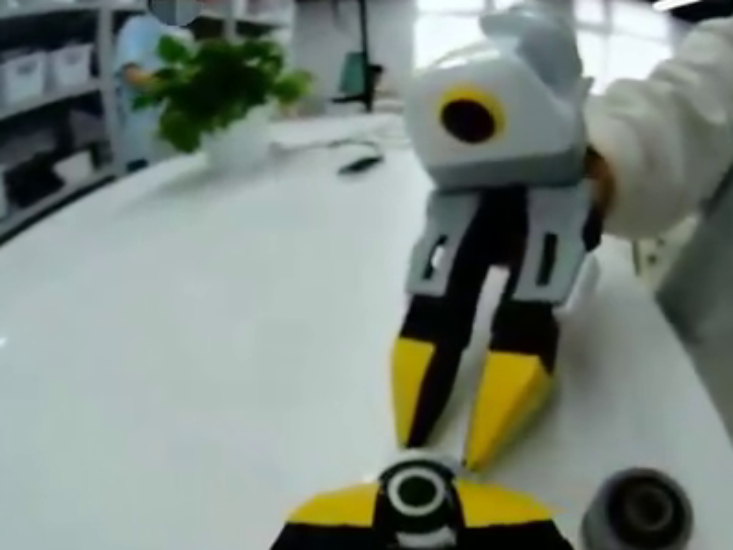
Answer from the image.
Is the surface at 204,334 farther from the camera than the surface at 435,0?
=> no
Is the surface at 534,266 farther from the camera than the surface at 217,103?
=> no
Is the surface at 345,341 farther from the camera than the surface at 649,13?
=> no
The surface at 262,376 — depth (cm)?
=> 20.3 cm
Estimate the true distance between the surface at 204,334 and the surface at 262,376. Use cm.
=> 6.9 cm
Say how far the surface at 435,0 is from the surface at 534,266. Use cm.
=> 506.9 cm
